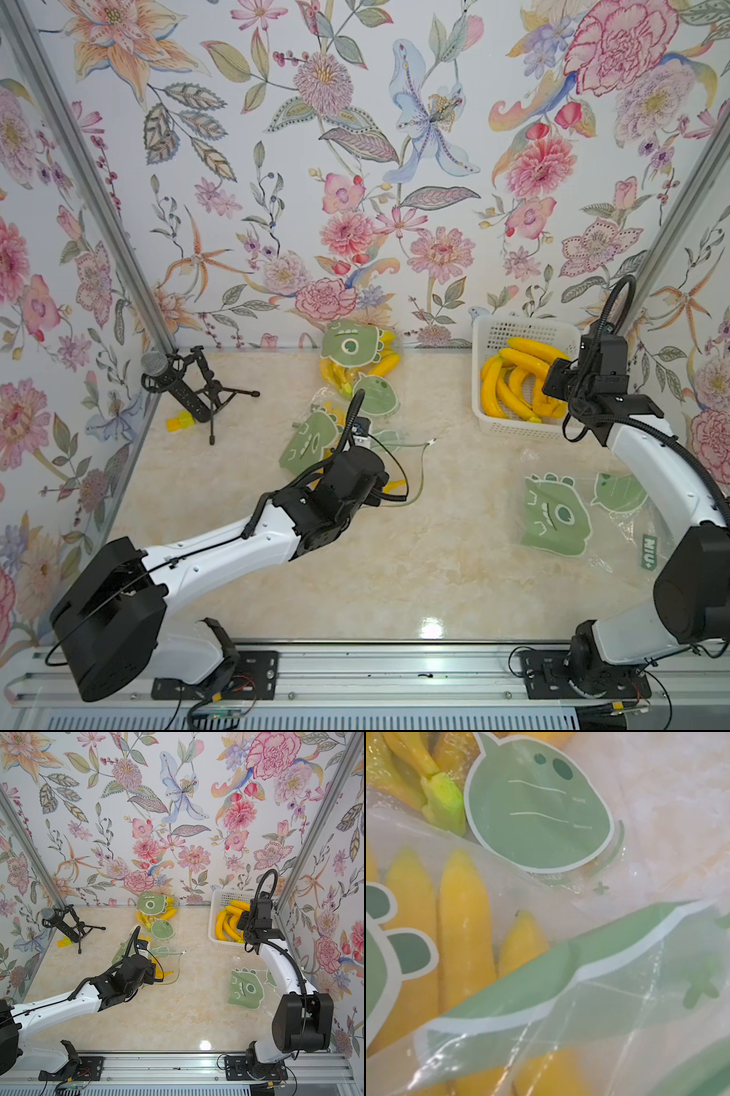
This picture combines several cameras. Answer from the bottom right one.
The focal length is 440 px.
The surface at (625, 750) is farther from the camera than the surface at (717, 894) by 0.100 m.
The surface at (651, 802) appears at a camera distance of 0.380 m.
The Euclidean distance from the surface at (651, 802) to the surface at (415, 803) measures 0.187 m.
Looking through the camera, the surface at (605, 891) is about 0.328 m away.
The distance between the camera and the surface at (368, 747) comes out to 0.367 m.
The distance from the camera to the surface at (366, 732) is 0.363 m.
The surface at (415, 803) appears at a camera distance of 0.364 m.
